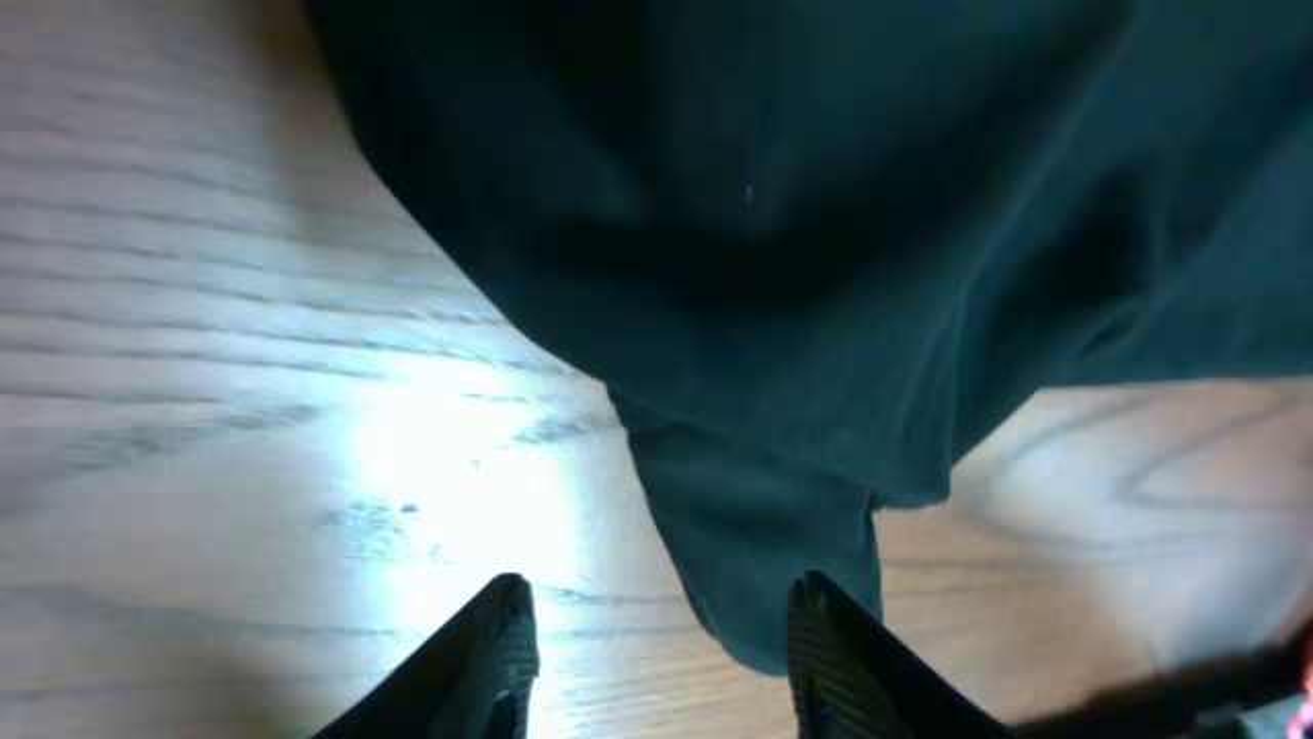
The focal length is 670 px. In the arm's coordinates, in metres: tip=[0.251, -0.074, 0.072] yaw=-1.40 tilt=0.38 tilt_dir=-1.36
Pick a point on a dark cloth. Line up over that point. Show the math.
Dark cloth: pixel (850, 216)
Going straight down, the gripper lands at: (534, 372)
Offset right in the image ~ 0.069 m
Offset up in the image ~ 0.039 m
Image right, in the arm's axes = (cos(yaw), sin(yaw)) = (cos(-1.40), sin(-1.40)) = (0.170, -0.985)
Image up, in the arm's axes = (-sin(yaw), cos(yaw)) = (0.985, 0.170)
Move = offset right * image right + offset up * image up = 0.069 * (0.170, -0.985) + 0.039 * (0.985, 0.170) = (0.050, -0.061) m
Goal = tip + move = (0.251, -0.074) + (0.050, -0.061) = (0.301, -0.135) m
Distance to move = sqrt(0.050**2 + (-0.061)**2) = 0.079 m
Lined up already (within 0.02 m)? 0.079 >= 0.02, so no
